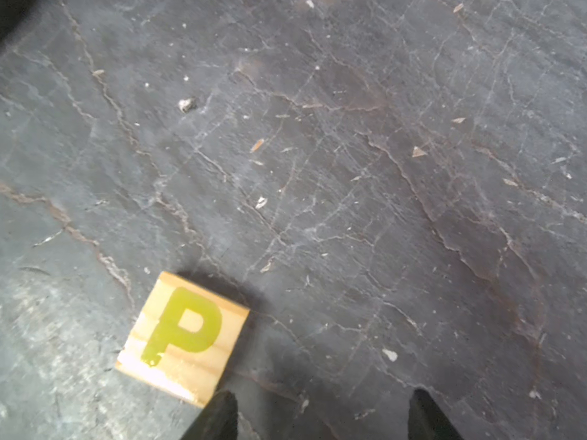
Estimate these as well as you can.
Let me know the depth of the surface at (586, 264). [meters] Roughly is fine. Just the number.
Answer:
0.14
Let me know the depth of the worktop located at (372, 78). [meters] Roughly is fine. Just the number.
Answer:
0.15
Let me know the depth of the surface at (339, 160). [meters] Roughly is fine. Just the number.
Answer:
0.14
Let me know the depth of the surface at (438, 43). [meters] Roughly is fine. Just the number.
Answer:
0.15
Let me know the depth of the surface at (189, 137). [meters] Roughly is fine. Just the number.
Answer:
0.14
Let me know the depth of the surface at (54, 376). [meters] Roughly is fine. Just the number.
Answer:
0.12
